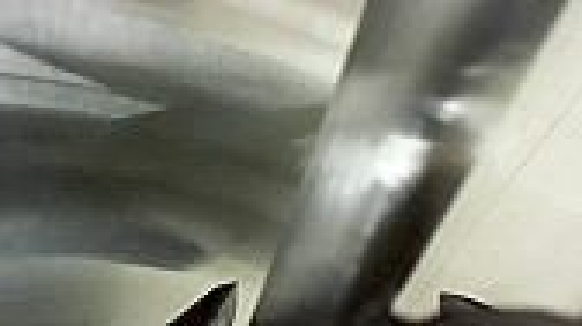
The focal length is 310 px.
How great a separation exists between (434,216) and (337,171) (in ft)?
0.095

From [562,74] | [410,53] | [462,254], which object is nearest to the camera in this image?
[410,53]

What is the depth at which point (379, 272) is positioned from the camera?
82 mm

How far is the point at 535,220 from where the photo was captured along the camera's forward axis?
696 mm

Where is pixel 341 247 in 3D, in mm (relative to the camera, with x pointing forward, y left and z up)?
(80, -13, -22)

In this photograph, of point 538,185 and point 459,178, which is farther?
point 538,185

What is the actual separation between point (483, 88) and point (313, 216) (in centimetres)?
5.1

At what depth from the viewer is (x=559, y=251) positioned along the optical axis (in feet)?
2.325

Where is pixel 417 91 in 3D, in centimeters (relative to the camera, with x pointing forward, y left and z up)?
(6.8, -2.8, 1.5)

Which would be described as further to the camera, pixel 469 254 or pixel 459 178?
pixel 469 254

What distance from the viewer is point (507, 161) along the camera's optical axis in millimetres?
660

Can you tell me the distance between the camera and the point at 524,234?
27.73 inches

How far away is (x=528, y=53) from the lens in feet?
0.287

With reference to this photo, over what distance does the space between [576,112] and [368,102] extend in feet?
2.596

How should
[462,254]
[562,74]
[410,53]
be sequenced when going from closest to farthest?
[410,53] < [562,74] < [462,254]

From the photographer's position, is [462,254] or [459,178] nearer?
[459,178]

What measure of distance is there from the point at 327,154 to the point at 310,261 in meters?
0.030

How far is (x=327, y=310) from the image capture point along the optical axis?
87 mm

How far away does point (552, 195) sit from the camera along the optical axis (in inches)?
26.72

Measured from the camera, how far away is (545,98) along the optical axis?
2.053 feet

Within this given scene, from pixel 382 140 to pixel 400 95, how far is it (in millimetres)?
11

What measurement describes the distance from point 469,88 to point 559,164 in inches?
31.27

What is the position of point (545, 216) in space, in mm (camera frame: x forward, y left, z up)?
(693, -566, -120)
